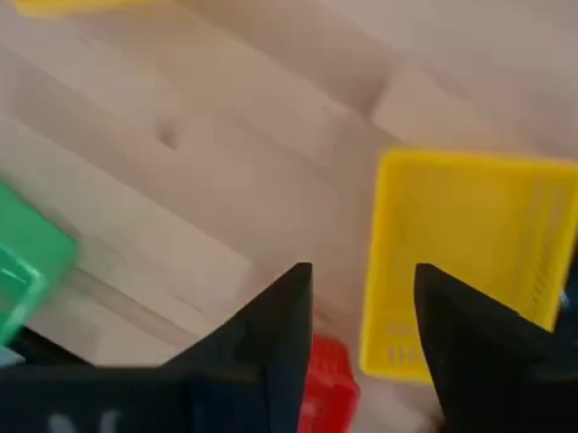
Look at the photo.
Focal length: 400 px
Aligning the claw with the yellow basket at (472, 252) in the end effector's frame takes 9 centimetres right and 8 centimetres down.
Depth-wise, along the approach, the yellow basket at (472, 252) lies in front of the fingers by 17 centimetres.
